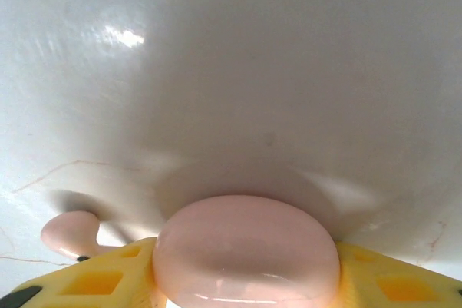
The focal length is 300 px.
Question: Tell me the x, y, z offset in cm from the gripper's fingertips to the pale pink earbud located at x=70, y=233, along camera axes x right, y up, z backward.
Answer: (-5.2, 0.9, 0.7)

